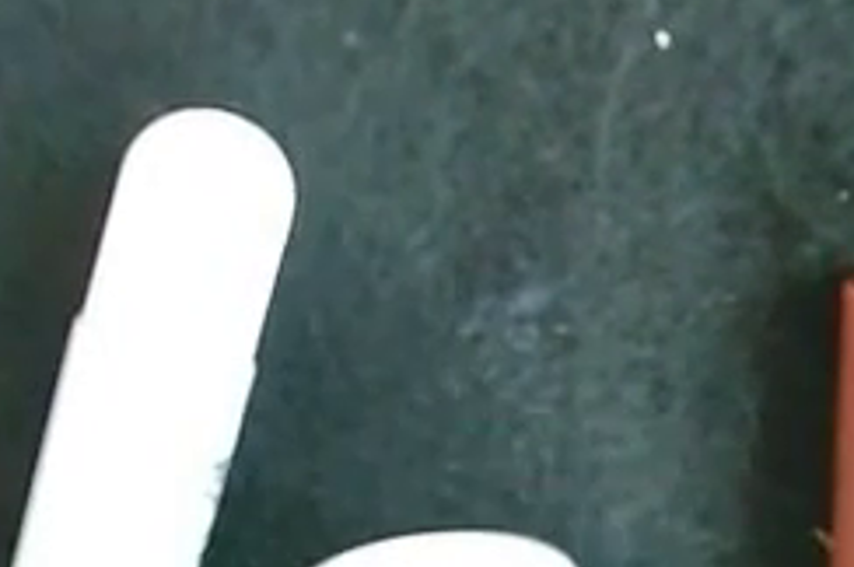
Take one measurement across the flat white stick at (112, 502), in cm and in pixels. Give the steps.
Physical size ≈ 1.3 cm
Endpoints: (33, 483), (210, 527)
Apparent size = √((210 − 33)² + (527 − 483)²) = 182 px
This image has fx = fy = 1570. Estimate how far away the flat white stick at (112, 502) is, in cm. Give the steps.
Distance from the camera = focal length × physical size ÷ apparent size = 1570 × 1.3 ÷ 182 = 11.2 cm
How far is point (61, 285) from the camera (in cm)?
11.5
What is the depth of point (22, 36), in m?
0.108
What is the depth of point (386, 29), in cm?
11.1
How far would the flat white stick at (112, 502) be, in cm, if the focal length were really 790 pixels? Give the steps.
Distance from the camera = focal length × physical size ÷ apparent size = 790 × 1.3 ÷ 182 = 5.6 cm
